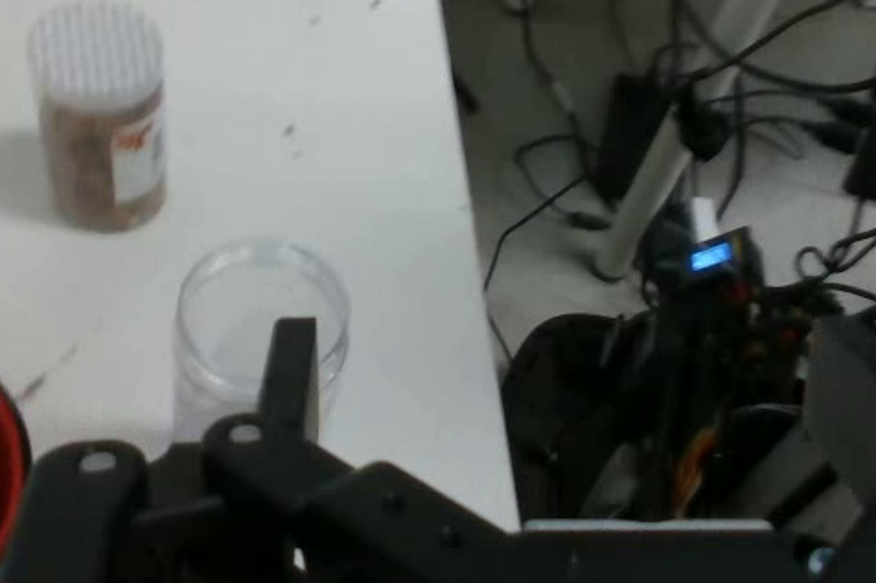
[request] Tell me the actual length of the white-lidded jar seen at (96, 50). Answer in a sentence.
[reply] Taking its longest dimension, the white-lidded jar seen at (96, 50) measures about 0.128 m.
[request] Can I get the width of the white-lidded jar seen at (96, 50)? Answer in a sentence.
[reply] To fit around the white-lidded jar seen at (96, 50), the fingers should spread 0.061 m.
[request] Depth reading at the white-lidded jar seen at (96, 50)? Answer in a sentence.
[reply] Looking through the camera, the white-lidded jar seen at (96, 50) is about 0.539 m away.
